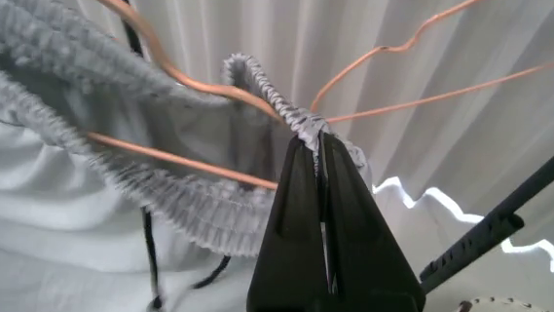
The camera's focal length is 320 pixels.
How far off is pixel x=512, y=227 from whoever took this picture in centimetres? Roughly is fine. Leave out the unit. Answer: 43
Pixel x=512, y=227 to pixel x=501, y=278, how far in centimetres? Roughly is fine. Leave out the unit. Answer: 93
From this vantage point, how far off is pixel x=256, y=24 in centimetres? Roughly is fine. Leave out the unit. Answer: 118
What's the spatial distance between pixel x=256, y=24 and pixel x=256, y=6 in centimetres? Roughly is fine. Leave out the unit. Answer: 7
